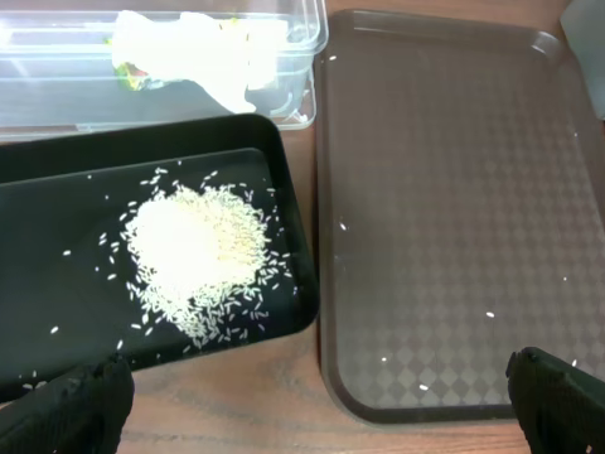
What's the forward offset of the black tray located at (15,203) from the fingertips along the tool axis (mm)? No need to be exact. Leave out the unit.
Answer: 235
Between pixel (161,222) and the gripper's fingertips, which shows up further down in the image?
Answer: the gripper's fingertips
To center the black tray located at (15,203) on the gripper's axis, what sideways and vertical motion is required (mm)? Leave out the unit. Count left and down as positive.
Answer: 246, 56
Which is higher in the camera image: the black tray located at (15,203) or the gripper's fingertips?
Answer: the black tray located at (15,203)
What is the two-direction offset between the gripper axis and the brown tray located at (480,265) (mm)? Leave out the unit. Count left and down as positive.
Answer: -148, 120
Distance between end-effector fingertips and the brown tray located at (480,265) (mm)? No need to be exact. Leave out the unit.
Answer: 310
